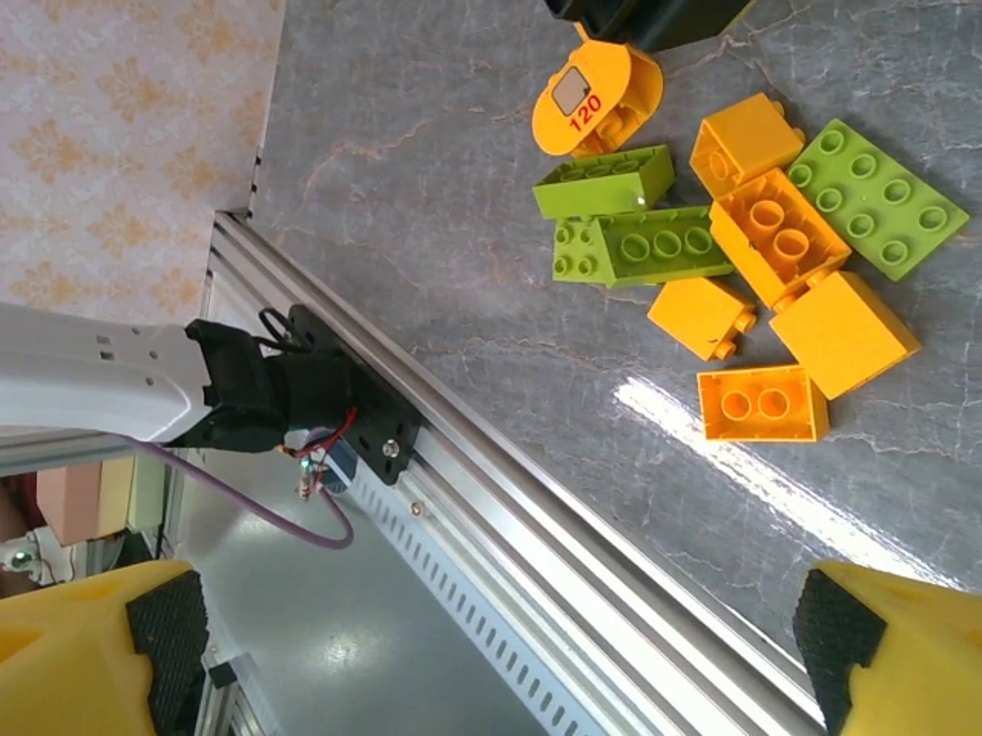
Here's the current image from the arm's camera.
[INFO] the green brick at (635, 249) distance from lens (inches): 10.5
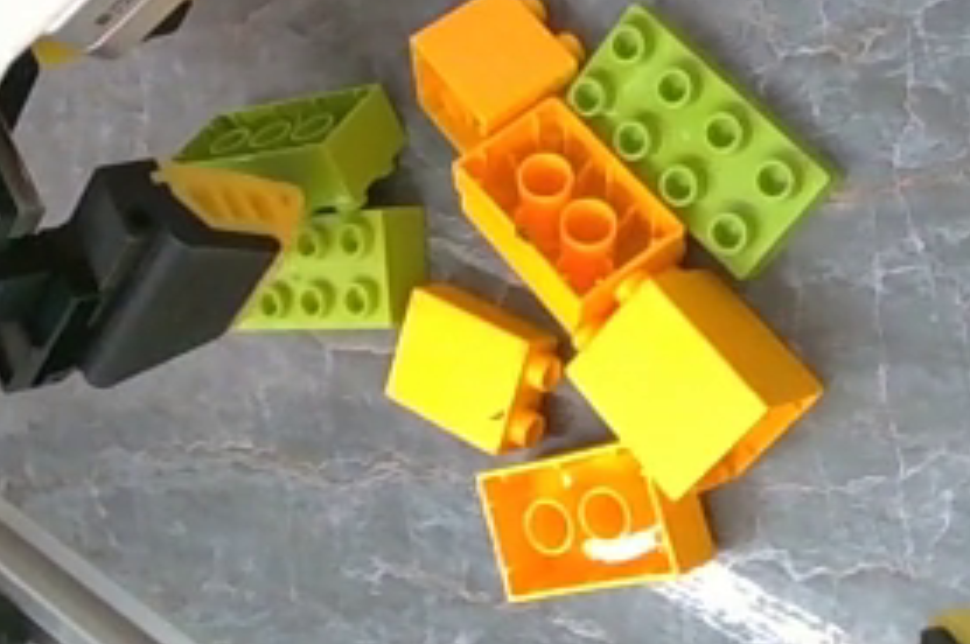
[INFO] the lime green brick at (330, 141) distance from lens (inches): 14.2
